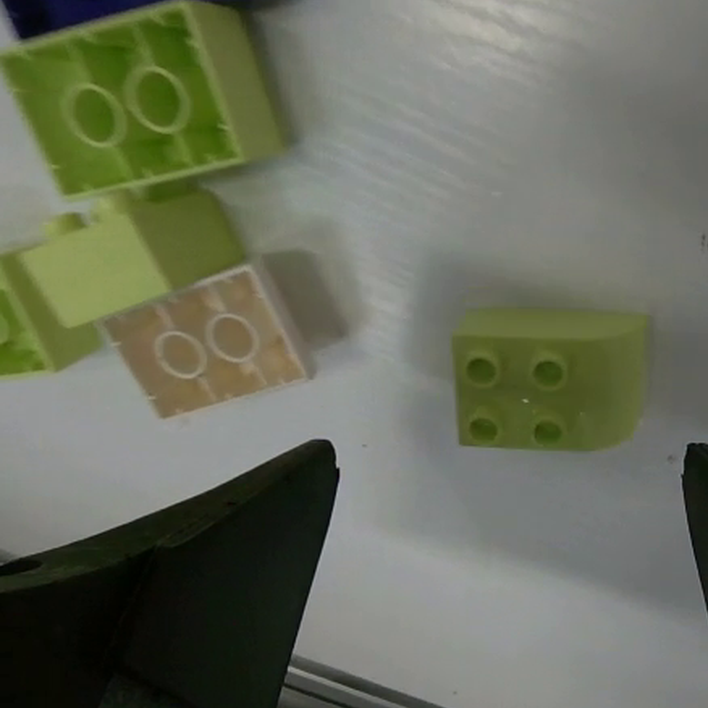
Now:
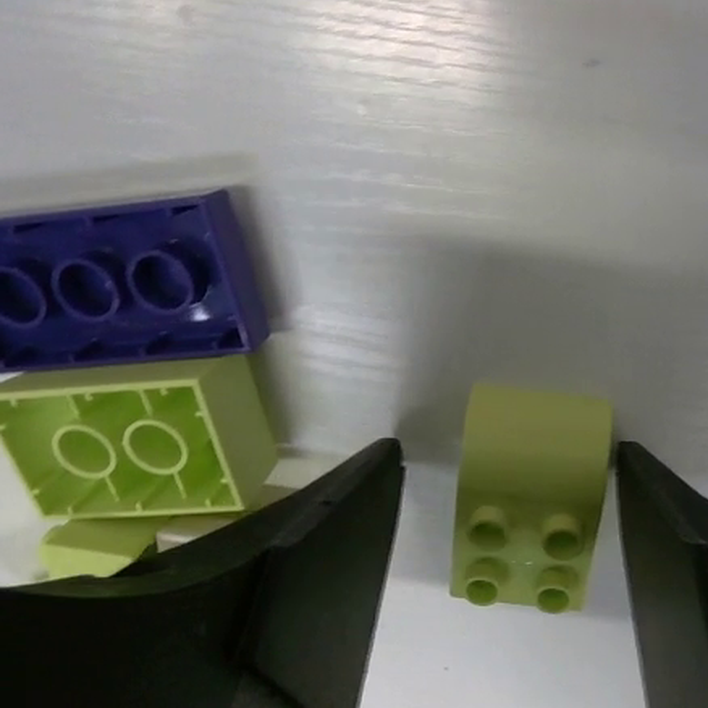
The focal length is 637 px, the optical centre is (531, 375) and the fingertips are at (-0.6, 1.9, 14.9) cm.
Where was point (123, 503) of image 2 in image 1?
[135, 173]
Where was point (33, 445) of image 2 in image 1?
[52, 114]
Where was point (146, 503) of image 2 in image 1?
[158, 169]
